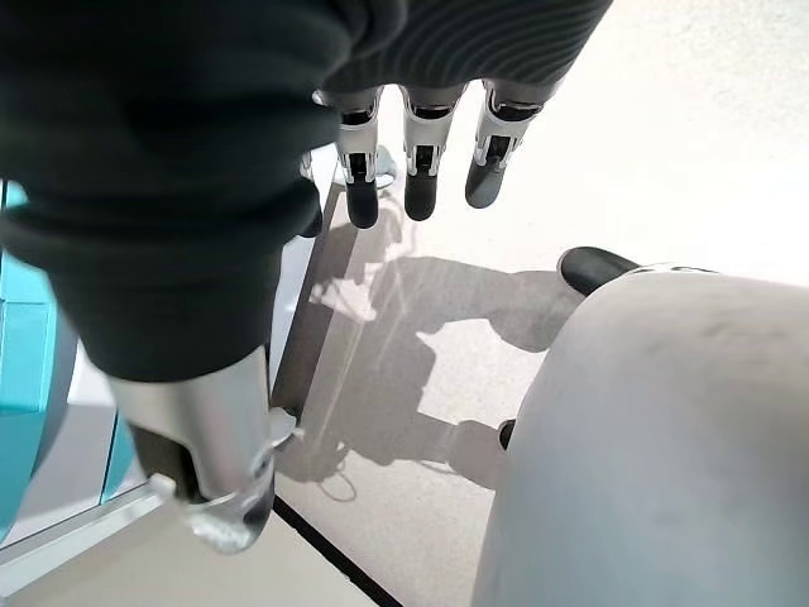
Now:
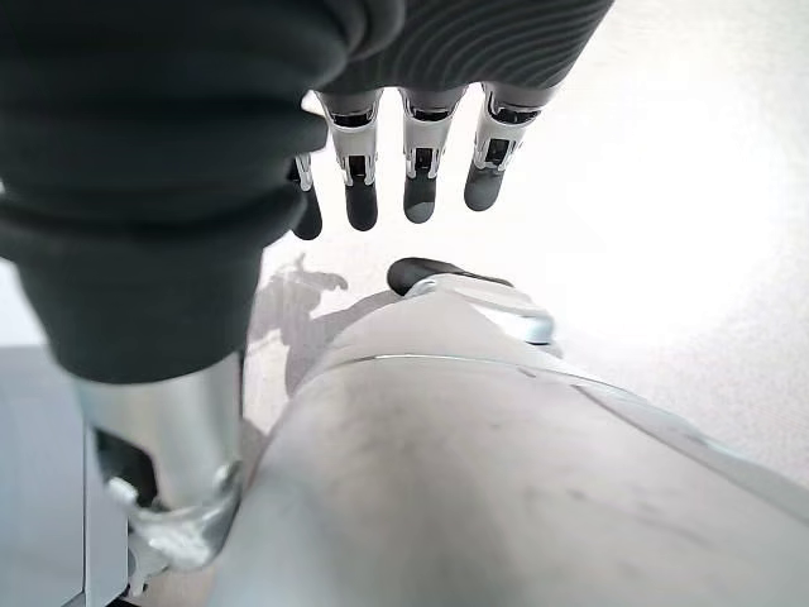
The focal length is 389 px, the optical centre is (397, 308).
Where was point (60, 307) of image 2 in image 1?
on the gripper
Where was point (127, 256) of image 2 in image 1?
on the gripper
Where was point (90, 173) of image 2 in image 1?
on the gripper
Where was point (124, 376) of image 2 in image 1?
on the gripper
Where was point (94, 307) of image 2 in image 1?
on the gripper
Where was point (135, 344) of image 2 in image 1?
on the gripper
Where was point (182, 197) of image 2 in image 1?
on the gripper
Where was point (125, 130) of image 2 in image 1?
on the gripper
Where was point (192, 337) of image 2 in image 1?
on the gripper
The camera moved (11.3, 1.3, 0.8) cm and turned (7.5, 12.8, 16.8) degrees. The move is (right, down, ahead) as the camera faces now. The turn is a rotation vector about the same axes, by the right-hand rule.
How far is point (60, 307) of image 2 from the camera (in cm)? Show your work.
Same point in image 1: it moves with the camera, so can't triangulate
Depth by eye ≈ 5.2 cm
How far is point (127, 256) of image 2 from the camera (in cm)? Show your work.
Same point in image 1: it moves with the camera, so can't triangulate
Depth by eye ≈ 4.8 cm
